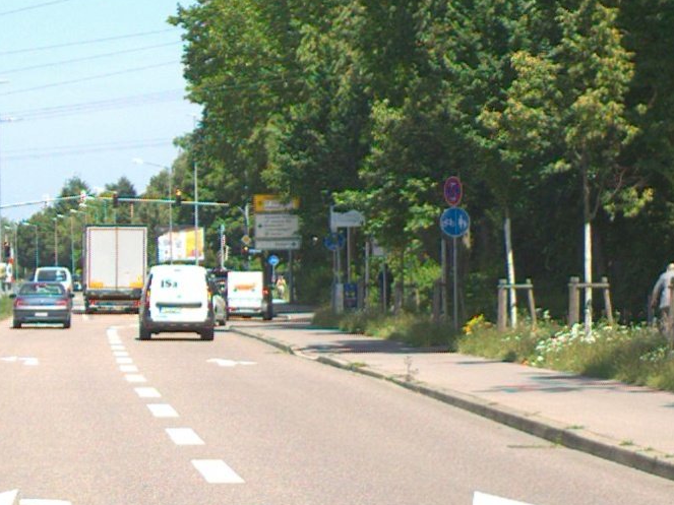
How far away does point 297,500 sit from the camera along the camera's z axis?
23.2 meters

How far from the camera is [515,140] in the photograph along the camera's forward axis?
203 feet

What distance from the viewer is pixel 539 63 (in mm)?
61794

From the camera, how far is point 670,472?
27.1 m
